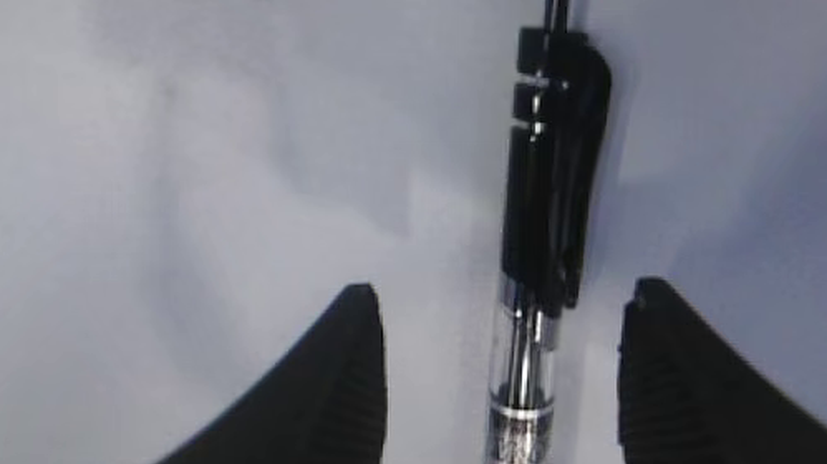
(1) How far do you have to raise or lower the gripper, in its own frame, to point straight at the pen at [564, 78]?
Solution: 2.7 cm up
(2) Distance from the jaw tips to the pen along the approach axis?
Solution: 2.3 cm
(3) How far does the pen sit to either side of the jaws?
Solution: 1.1 cm right
